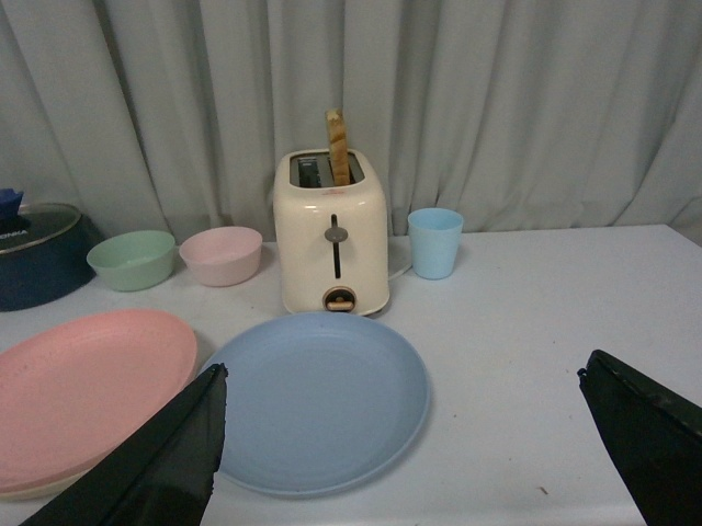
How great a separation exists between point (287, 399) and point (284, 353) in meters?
0.069

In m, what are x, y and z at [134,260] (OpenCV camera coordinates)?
(-0.339, -0.013, 0.679)

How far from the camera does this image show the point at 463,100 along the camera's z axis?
0.599m

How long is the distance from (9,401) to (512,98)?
0.705m

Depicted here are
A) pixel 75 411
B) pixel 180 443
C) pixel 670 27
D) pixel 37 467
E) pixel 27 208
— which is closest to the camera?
pixel 180 443

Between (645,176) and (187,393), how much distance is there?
2.640 ft

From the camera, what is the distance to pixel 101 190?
649 mm

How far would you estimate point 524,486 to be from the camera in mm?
348

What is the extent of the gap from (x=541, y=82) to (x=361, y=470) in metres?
0.550

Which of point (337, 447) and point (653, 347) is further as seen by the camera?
point (653, 347)

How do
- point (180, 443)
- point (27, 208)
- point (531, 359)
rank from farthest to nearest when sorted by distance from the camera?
point (27, 208), point (531, 359), point (180, 443)

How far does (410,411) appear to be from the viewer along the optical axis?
404 mm

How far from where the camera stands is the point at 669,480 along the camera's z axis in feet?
0.249

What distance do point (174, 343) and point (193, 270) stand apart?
0.139 meters

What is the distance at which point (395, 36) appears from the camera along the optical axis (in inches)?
21.38

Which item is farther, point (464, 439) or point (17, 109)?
point (17, 109)

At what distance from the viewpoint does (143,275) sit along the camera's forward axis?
609 mm

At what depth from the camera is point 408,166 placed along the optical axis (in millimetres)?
660

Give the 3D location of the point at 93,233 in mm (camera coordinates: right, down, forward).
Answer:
(-412, -55, 693)

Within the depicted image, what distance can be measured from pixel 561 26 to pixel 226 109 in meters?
0.451

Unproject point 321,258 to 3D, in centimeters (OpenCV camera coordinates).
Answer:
(-3.3, -1.1, 48.4)

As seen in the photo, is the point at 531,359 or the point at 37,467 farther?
the point at 531,359

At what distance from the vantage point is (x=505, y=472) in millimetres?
358
